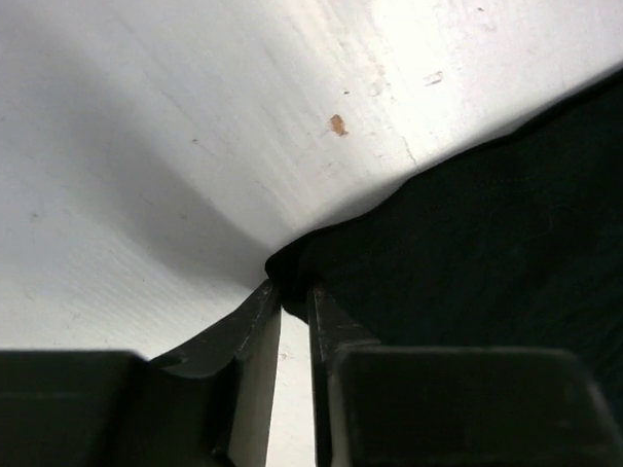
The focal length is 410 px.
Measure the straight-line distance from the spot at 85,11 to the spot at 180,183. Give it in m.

Approx. 0.046 m

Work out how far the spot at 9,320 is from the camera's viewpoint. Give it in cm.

Approx. 13.8 cm

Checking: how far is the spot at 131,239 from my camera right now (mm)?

Approx. 126 mm

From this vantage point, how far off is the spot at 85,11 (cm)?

Approx. 9.0 cm

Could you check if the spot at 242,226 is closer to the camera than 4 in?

No

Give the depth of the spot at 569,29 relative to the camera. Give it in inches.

Approx. 4.3 in

